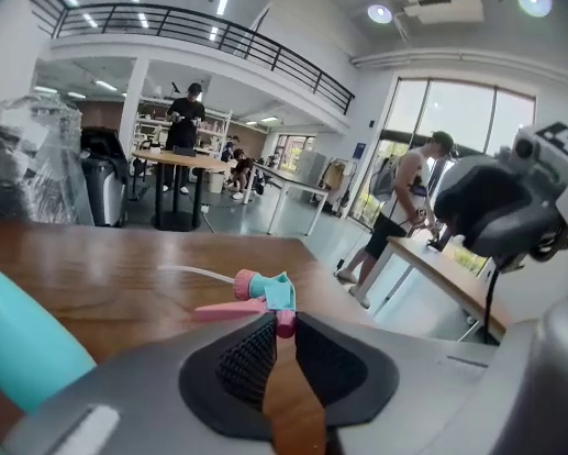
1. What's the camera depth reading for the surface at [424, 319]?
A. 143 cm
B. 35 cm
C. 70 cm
A. 143 cm
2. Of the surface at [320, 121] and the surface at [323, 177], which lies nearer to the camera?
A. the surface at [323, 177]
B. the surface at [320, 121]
B. the surface at [320, 121]
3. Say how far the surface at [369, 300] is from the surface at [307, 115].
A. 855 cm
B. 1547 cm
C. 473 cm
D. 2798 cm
C. 473 cm
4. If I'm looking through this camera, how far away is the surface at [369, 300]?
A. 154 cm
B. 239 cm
A. 154 cm
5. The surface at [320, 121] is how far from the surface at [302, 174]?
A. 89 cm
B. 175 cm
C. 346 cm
B. 175 cm
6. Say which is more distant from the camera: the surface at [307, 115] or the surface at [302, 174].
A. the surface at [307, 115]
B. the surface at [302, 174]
B. the surface at [302, 174]
